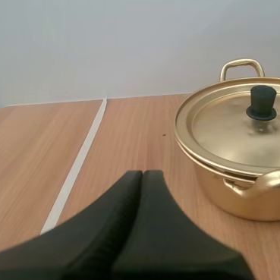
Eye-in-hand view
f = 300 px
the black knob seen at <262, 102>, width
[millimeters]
roughly 21 mm

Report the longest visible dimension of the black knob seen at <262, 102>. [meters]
roughly 0.032 m

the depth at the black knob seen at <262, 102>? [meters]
roughly 0.265 m

